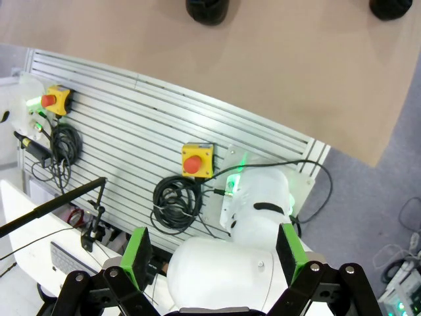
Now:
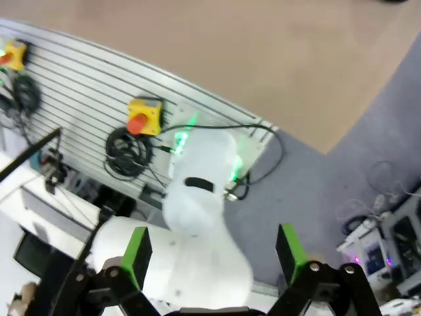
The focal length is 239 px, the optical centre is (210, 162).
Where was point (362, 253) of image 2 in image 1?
[405, 297]
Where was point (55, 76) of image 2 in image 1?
[100, 125]
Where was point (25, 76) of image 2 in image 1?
[66, 125]
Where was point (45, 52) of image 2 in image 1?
[89, 99]
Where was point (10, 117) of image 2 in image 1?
[46, 168]
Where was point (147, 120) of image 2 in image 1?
[201, 162]
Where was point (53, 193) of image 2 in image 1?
[90, 250]
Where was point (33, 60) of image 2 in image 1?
[75, 108]
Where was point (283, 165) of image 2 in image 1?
[317, 223]
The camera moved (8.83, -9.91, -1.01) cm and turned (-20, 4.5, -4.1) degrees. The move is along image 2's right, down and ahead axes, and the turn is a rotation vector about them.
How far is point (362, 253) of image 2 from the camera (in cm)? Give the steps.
Match in image 1: (405, 297)
Lens distortion: too large to triangulate
Estimated depth: about 178.2 cm
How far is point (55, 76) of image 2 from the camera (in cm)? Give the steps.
Match in image 1: (100, 125)
Lens distortion: too large to triangulate
Estimated depth: about 55.4 cm
